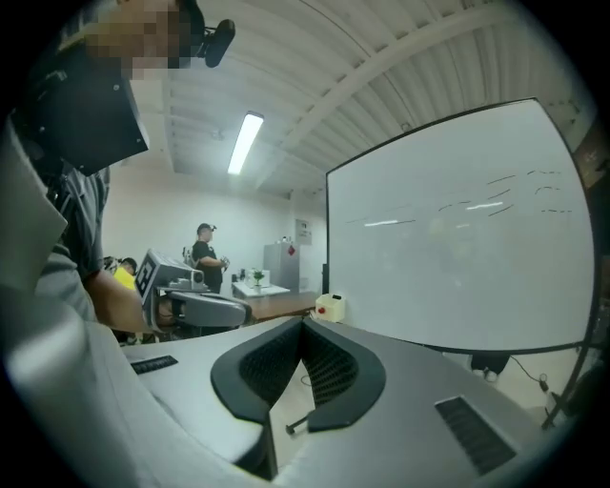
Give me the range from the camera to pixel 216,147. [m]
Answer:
approx. 2.41 m
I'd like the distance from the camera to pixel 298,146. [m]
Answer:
approx. 2.58 m
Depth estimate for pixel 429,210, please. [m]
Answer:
approx. 0.53 m
